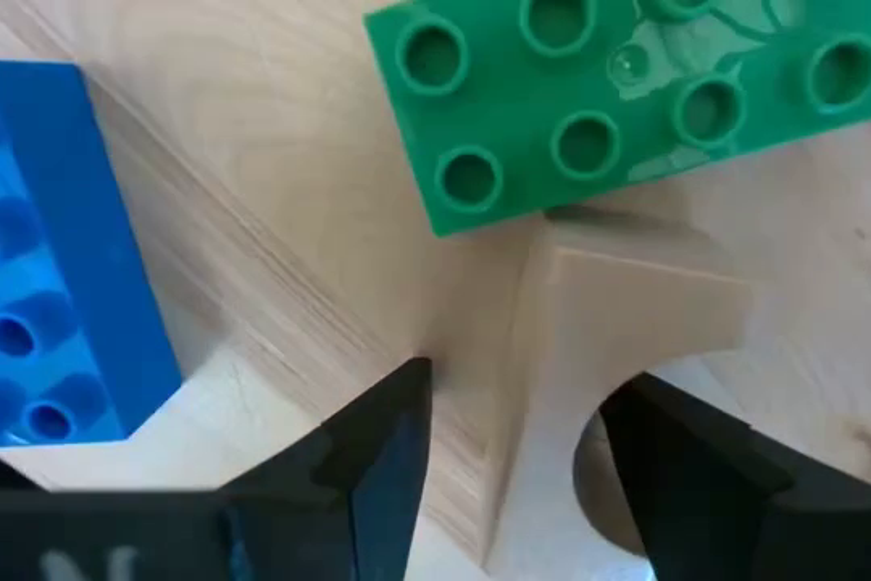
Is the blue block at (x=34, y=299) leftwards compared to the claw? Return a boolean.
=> True
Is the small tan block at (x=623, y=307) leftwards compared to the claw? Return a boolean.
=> False
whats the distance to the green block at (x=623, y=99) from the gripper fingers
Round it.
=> 0.06 metres.
